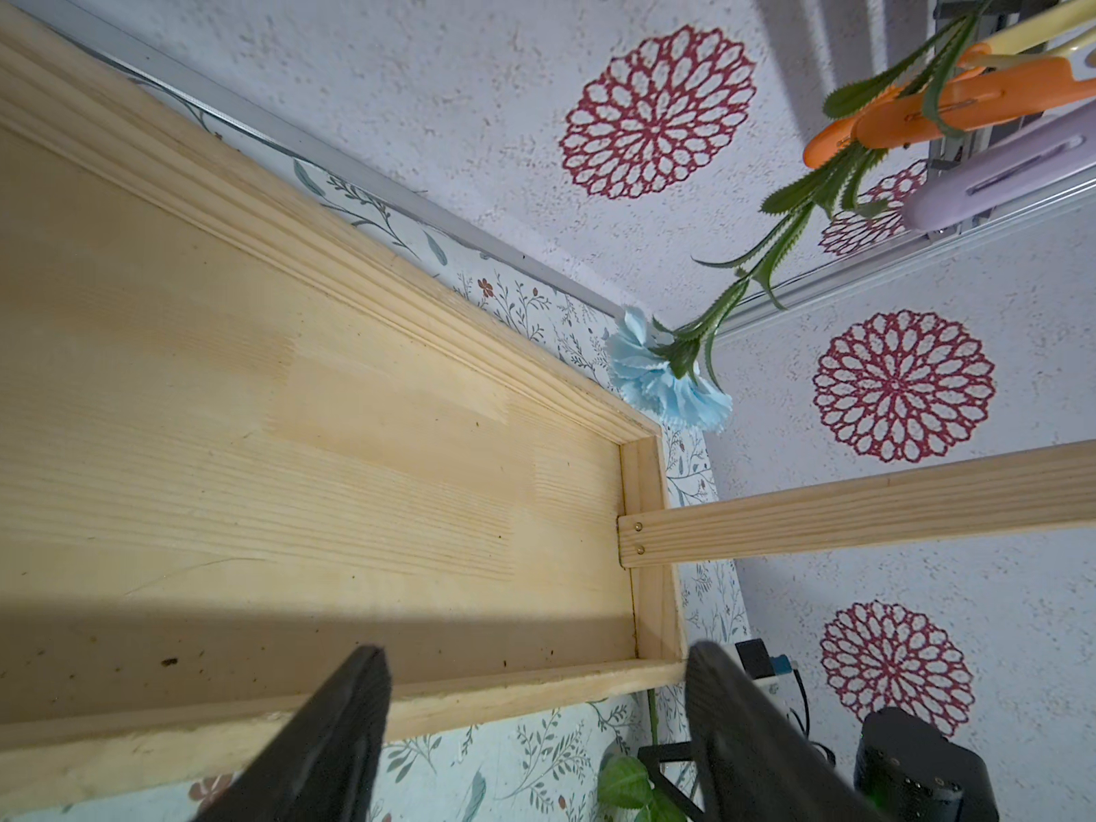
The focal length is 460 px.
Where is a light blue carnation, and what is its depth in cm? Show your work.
Position in the image: (687, 403)
Opposite edges: (614, 335), (710, 430)
Size in pixels = √((710 − 614)² + (430 − 335)²) = 135 px
Real size ≈ 7.0 cm
Distance from the camera = focal length × real size ÷ size in pixels = 460 × 7.0 ÷ 135 = 23.9 cm
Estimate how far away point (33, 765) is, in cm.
12.4
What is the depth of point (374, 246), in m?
0.267
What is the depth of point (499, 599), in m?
0.321
